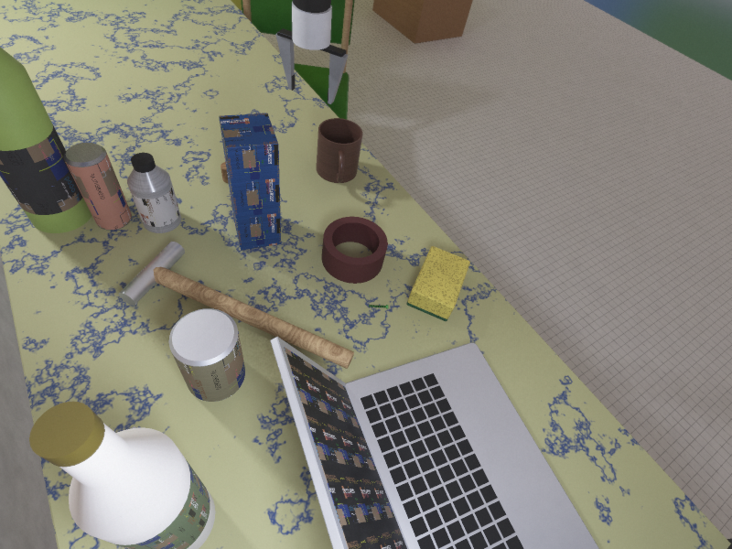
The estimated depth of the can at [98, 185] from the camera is 0.615 m.
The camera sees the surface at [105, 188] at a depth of 0.626 m.
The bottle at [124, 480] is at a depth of 0.276 m.
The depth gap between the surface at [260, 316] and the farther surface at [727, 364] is 1.117 m.
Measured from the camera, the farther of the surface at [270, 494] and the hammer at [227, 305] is the hammer at [227, 305].
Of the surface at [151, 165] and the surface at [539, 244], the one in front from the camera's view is the surface at [151, 165].
